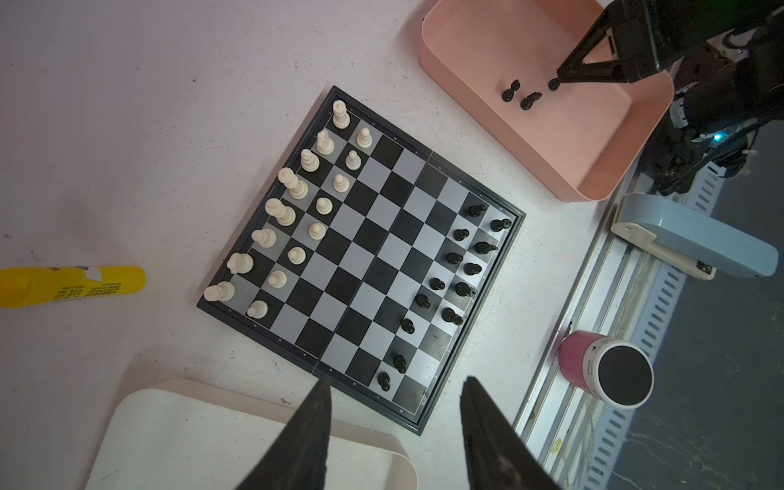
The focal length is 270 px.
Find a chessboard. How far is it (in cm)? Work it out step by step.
Position in the image: (357, 288)
Opposite edges: (307, 370), (436, 154)
Span in pixels = sqrt((436 - 307)^2 + (370 - 154)^2) = 252 px
Physical span: about 24.6 cm
Distance from the camera = focal length * physical span / span in pixels = 270 * 24.6 / 252 = 26.4 cm
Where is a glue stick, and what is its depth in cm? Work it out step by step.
Position in the image: (72, 288)
Opposite edges: (71, 267), (73, 299)
Span in pixels = sqrt((73 - 71)^2 + (299 - 267)^2) = 32 px
Physical span: about 2.3 cm
Distance from the camera = focal length * physical span / span in pixels = 270 * 2.3 / 32 = 19.4 cm
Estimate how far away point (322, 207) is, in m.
0.27
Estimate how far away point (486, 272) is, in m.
0.30
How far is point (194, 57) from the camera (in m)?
0.30
